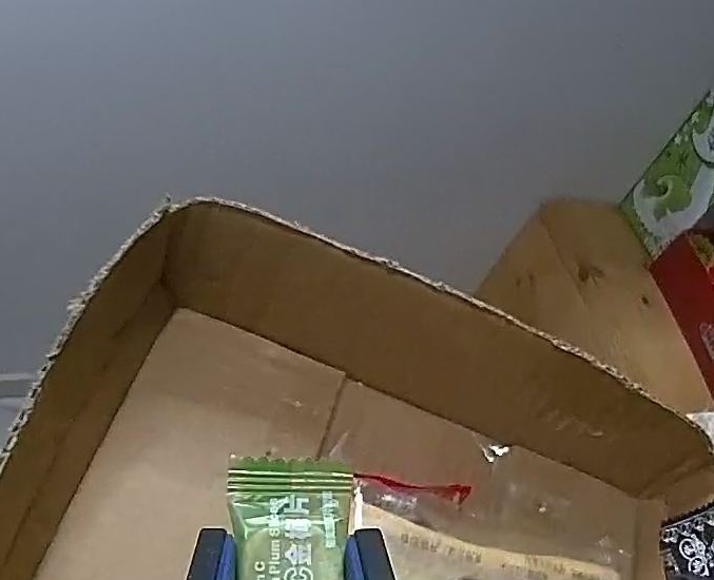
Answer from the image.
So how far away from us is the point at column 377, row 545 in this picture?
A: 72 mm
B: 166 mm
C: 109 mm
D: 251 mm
C: 109 mm
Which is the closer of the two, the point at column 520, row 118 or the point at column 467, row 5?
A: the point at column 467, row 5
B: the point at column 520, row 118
A: the point at column 467, row 5
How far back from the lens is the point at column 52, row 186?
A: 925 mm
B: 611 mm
B: 611 mm
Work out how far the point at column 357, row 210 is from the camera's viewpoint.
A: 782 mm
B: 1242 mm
A: 782 mm
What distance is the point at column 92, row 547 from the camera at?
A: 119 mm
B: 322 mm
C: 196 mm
C: 196 mm
